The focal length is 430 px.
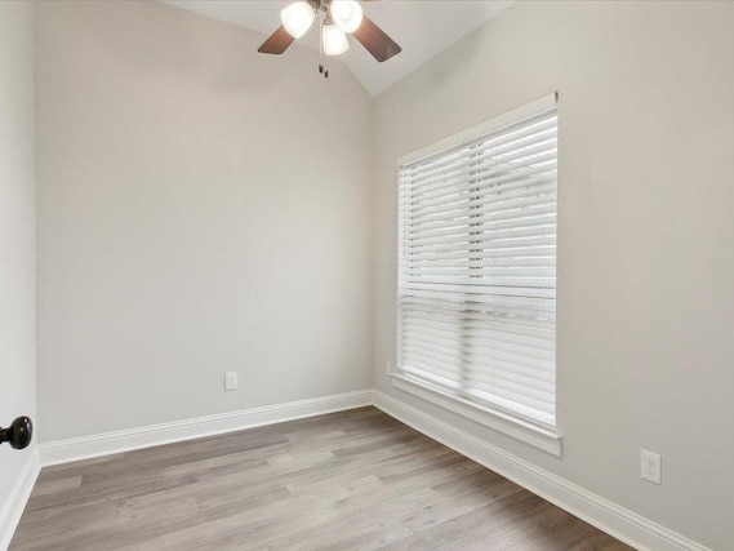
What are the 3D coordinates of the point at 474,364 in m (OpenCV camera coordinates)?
(0.67, 0.56, 2.65)

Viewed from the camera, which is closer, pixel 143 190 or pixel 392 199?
pixel 143 190

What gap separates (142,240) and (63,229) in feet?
1.36

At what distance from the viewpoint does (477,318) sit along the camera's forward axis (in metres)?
2.61

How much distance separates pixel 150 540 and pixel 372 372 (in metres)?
2.10

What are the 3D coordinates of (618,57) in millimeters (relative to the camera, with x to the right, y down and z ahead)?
(1104, -956, 1835)

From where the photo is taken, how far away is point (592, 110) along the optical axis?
1937mm

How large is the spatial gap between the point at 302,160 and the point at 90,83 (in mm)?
1400

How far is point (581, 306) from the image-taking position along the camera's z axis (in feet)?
6.55

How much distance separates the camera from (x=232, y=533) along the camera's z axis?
6.29ft

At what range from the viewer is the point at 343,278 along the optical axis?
140 inches

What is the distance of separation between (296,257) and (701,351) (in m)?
2.58

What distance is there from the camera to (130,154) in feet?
9.15

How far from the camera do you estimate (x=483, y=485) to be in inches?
89.9

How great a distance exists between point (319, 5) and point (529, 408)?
232 centimetres

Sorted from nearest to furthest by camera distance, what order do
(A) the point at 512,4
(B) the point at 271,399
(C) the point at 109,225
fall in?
(A) the point at 512,4, (C) the point at 109,225, (B) the point at 271,399

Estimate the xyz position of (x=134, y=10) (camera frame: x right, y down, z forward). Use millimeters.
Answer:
(-1485, -1695, 2793)

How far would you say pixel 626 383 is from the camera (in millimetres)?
1816

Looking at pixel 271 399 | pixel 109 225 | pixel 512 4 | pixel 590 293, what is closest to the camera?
pixel 590 293

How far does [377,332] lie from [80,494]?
2190 millimetres

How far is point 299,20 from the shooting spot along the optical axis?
6.76 feet

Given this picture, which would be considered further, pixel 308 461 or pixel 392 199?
pixel 392 199
